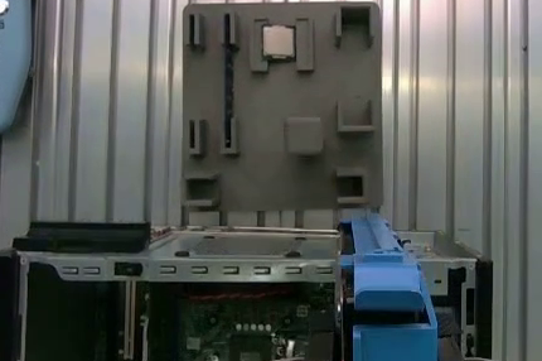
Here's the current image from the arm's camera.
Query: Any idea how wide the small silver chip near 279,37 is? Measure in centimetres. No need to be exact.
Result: 3
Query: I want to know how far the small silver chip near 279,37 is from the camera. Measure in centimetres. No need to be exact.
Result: 52
